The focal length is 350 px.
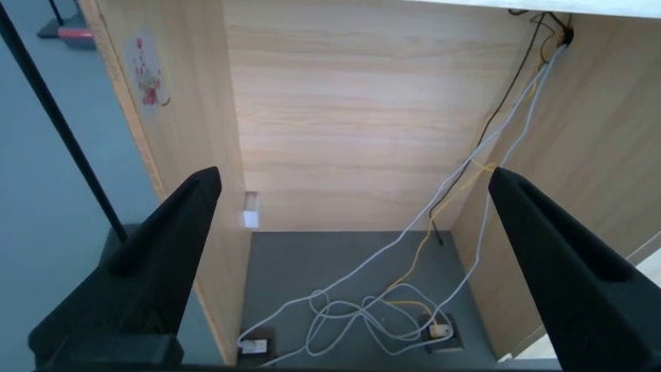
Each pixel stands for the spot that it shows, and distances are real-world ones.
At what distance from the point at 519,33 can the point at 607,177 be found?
1.197ft

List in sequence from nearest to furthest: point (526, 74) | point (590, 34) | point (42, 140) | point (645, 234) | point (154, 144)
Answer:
point (154, 144) < point (645, 234) < point (590, 34) < point (526, 74) < point (42, 140)

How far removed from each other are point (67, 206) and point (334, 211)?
2.811 ft

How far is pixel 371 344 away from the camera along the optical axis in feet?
3.424

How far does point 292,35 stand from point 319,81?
4.77 inches

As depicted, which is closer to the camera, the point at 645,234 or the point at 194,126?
the point at 194,126

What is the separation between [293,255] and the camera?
119.4cm

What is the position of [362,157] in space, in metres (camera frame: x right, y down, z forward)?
(0.091, -0.076, 1.052)

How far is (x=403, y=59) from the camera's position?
85.4 centimetres

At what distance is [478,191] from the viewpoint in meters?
1.147

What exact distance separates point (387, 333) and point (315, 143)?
0.589 m

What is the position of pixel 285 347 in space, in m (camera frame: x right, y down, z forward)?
(-0.128, 0.457, 1.013)

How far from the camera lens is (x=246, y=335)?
1025mm

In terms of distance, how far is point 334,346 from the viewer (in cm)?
103.0

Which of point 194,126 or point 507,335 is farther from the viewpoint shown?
point 507,335

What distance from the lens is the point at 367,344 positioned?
41.05 inches

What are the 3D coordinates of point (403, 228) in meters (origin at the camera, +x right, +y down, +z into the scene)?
(0.257, 0.159, 1.300)

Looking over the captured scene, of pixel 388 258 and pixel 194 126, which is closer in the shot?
pixel 194 126

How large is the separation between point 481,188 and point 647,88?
0.527 metres

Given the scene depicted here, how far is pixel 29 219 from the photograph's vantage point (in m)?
1.130

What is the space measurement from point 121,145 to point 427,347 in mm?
1276

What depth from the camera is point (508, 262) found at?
1012 millimetres

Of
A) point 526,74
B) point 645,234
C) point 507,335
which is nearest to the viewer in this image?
point 645,234
